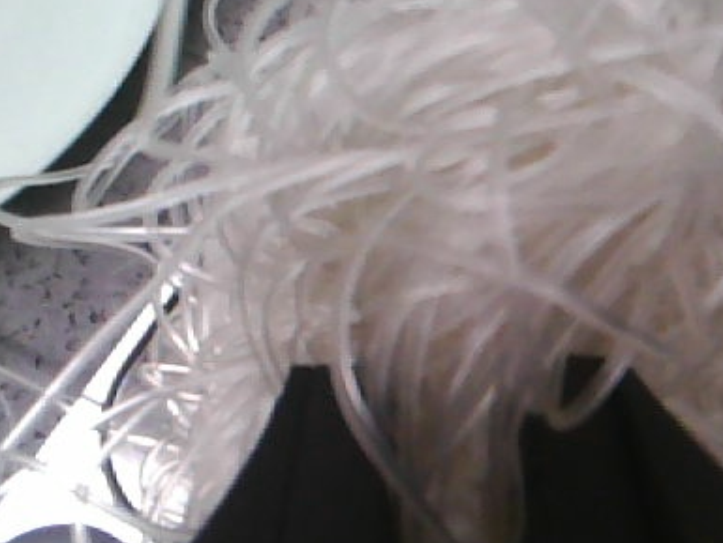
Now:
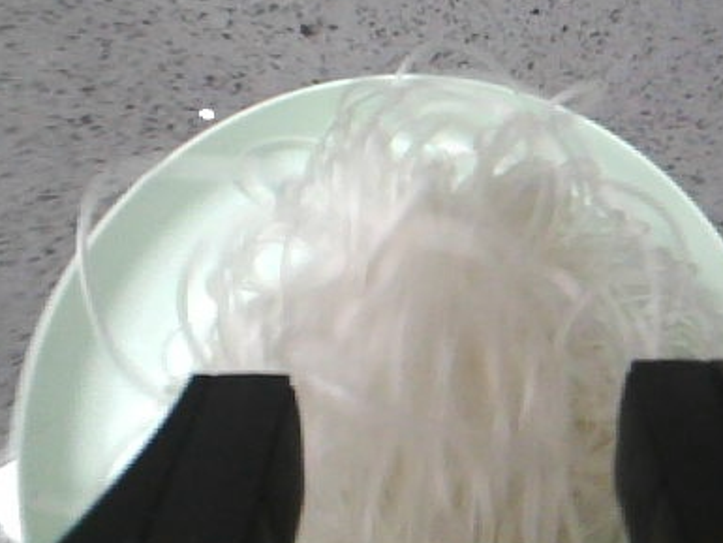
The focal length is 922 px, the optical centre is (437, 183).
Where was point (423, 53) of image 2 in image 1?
out of view
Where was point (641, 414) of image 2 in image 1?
on the gripper
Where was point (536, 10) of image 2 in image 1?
out of view
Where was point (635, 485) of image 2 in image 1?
on the gripper
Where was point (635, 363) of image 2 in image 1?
on the gripper
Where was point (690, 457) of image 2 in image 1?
on the gripper
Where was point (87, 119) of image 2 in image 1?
out of view
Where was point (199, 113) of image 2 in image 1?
out of view
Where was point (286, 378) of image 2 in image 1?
on the gripper
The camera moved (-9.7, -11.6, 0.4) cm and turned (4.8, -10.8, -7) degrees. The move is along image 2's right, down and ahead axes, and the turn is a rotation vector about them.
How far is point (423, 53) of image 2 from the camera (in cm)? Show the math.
In image 1: out of view, so can't triangulate
Estimated depth ≈ 27.7 cm
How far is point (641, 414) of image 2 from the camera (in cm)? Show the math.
In image 1: it moves with the camera, so can't triangulate
Estimated depth ≈ 10.3 cm
